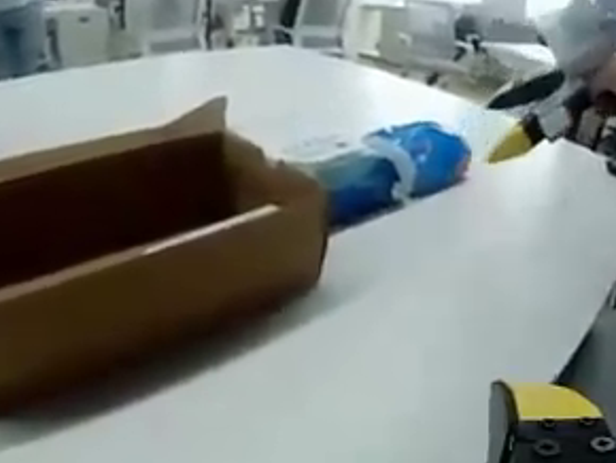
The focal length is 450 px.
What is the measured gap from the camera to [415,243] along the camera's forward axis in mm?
456

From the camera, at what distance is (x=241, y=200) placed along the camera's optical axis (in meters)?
0.43

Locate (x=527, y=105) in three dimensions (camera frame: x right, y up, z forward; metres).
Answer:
(0.263, 0.140, 0.470)

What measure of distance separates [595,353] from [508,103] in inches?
11.99

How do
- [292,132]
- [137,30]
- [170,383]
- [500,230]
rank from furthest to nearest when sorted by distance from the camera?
1. [137,30]
2. [292,132]
3. [500,230]
4. [170,383]

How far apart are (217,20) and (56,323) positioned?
465.3cm

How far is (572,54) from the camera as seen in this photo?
1.228ft

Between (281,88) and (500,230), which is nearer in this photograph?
(500,230)

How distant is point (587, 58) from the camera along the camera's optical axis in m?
0.37

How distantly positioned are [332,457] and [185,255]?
155 mm

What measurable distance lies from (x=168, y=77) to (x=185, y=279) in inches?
31.18

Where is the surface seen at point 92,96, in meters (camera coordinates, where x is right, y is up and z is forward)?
(-0.424, 0.267, 0.792)

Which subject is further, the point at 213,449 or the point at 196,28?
the point at 196,28

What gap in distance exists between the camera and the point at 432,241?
0.46m

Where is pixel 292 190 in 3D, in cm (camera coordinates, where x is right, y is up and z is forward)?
(-1.3, 3.5, 37.6)

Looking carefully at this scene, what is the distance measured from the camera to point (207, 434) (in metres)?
0.25

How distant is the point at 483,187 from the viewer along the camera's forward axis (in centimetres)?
58.7

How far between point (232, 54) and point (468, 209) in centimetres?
90.1

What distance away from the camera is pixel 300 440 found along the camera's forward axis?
0.840 ft

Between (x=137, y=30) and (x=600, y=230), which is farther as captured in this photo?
(x=137, y=30)

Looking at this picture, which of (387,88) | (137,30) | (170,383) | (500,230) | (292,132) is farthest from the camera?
(137,30)

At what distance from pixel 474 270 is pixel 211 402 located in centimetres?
27.9

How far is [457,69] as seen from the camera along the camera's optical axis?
145.41 inches
